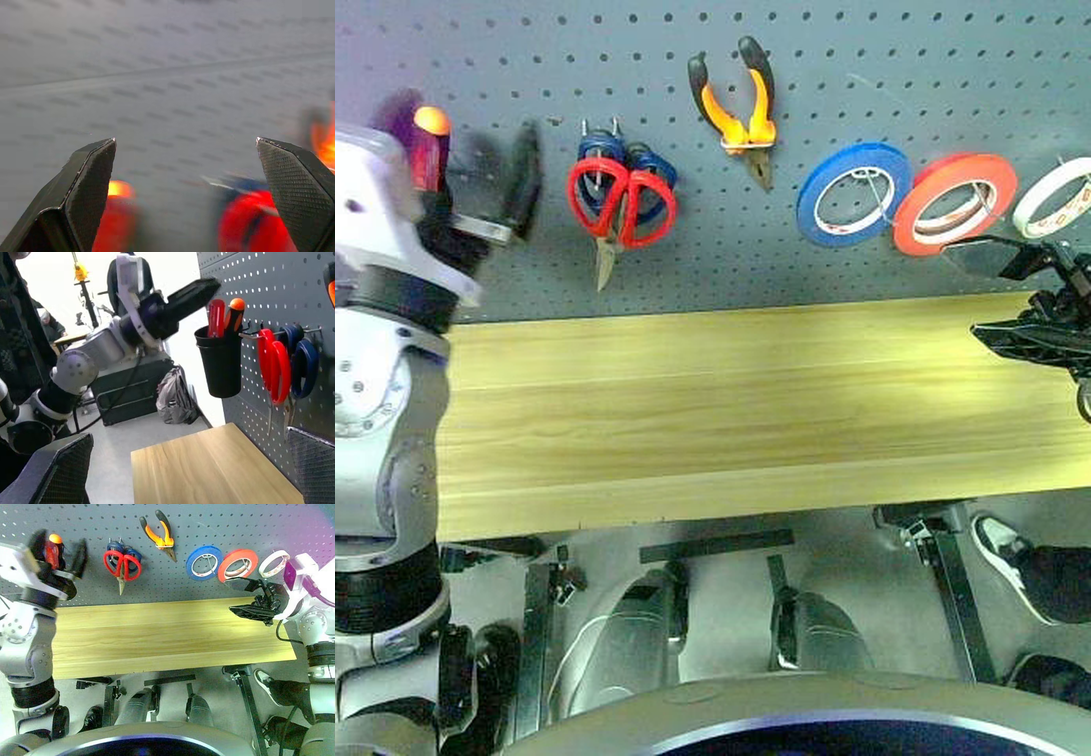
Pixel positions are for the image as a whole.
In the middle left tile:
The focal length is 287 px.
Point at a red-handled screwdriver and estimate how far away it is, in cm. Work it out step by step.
Location: (215, 316)
Edge pixels: (216, 299), (216, 336)
Size in pixels = 336 − 299 = 37 px
Physical size ≈ 5.3 cm
Distance = focal length × physical size ÷ size in pixels = 287 × 5.3 ÷ 37 = 41.1 cm
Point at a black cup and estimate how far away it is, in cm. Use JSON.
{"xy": [220, 359], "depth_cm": 45.0}
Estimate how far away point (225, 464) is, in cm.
60.7
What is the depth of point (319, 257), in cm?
29.5
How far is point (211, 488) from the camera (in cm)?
55.0
